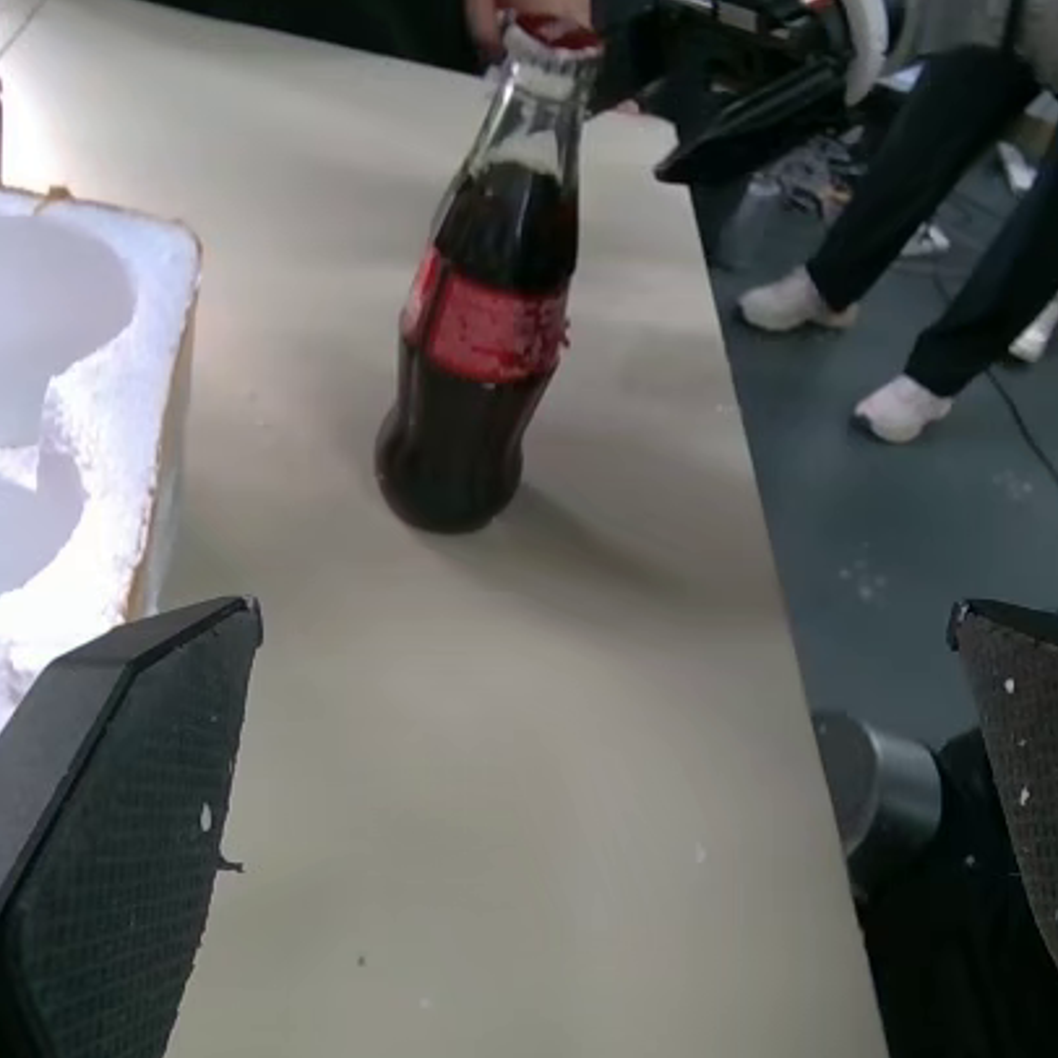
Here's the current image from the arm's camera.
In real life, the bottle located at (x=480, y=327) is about 17 cm long.
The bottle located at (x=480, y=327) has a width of 4 cm.
